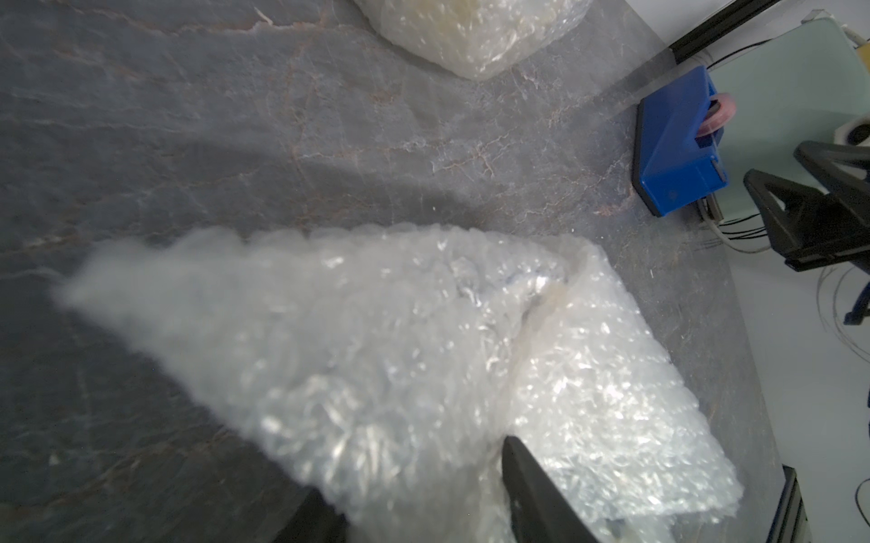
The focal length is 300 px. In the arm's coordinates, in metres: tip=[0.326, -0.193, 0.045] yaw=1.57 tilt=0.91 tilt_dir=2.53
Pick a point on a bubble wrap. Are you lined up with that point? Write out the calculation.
Bubble wrap: at (472, 36)
Going straight down, the gripper lands at: (377, 423)
Gap right in the image ~ 0.010 m
Gap up in the image ~ 0.143 m
Image right, in the arm's axes = (cos(yaw), sin(yaw)) = (cos(1.57), sin(1.57)) = (0.001, 1.000)
Image up, in the arm's axes = (-sin(yaw), cos(yaw)) = (-1.000, 0.001)
Move = gap right * image right + gap up * image up = 0.010 * (0.001, 1.000) + 0.143 * (-1.000, 0.001) = (-0.143, 0.010) m
Goal = tip + move = (0.326, -0.193) + (-0.143, 0.010) = (0.183, -0.183) m
Distance to move = sqrt((-0.143)**2 + 0.010**2) = 0.143 m
Lined up (within 0.02 m)? 0.143 >= 0.02, so no
